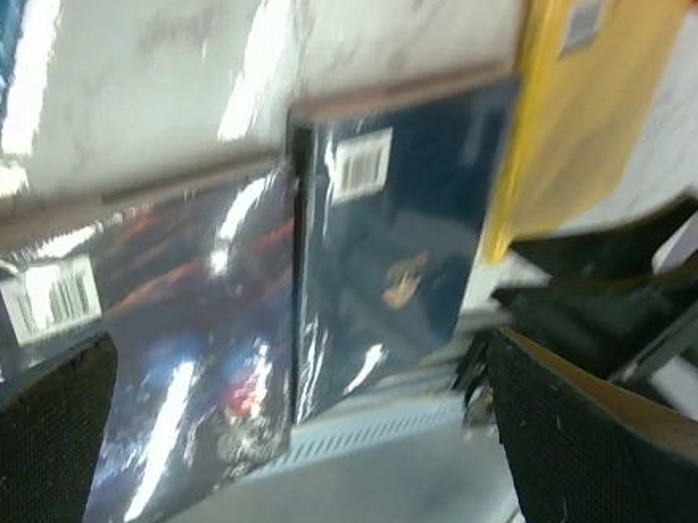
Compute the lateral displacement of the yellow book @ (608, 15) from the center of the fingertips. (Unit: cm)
right 17.8

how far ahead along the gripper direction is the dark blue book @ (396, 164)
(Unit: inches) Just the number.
6.6

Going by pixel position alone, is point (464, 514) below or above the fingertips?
below

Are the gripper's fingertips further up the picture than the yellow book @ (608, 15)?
no

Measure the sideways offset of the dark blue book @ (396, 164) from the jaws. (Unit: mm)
right 50

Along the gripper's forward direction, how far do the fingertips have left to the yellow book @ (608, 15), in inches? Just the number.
10.2

